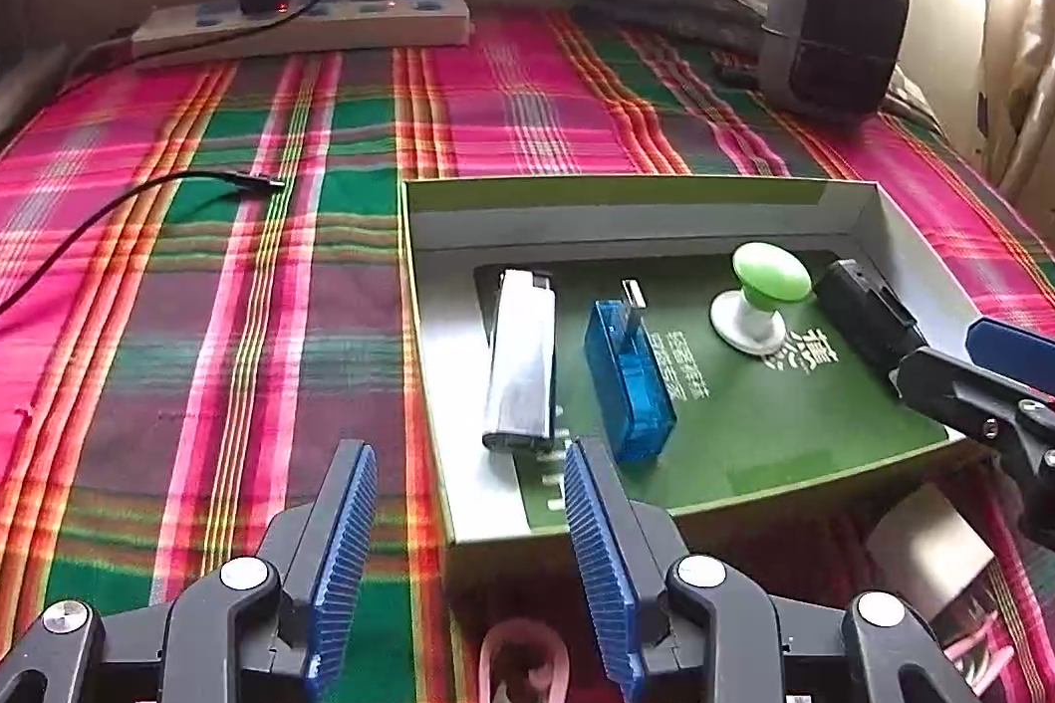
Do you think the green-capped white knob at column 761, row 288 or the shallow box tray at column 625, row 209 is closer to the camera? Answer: The green-capped white knob
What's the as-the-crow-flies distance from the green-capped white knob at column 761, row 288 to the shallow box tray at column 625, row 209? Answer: 7.1 centimetres
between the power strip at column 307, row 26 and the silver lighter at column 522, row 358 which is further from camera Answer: The power strip
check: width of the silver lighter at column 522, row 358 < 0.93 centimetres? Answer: No
